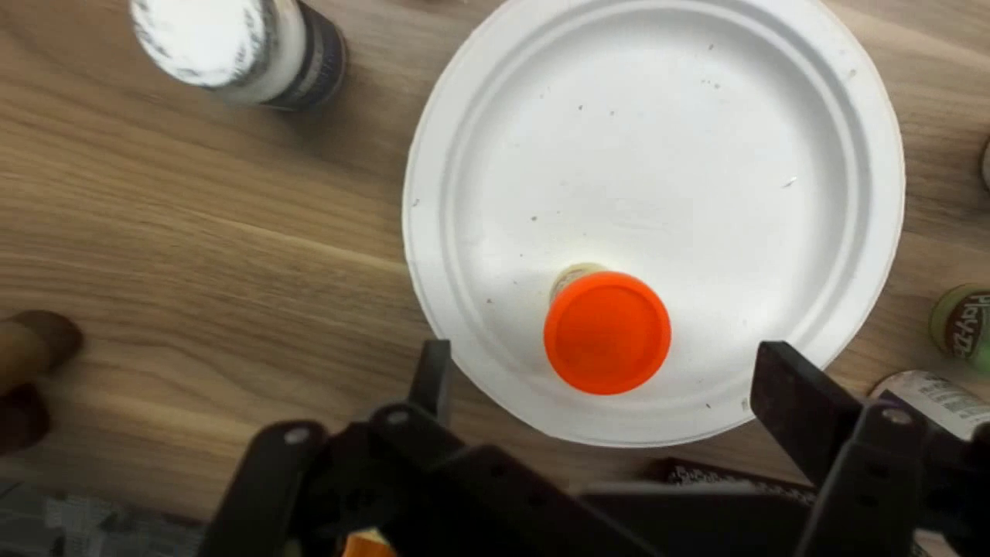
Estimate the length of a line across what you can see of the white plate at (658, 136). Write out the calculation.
True span ≈ 21.7 cm
Edges: (403, 223), (900, 223)
Span in pixels = 900 - 403 = 497 px
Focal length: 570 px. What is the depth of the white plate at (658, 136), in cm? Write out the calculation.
Distance = focal length · true span / span in pixels = 570 · 21.7 / 497 = 24.9 cm
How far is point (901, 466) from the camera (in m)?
0.09
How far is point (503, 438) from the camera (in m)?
0.30
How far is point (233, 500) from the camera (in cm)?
9.1
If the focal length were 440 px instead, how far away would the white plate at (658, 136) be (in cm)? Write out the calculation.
Distance = focal length · true span / span in pixels = 440 · 21.7 / 497 = 19.2 cm
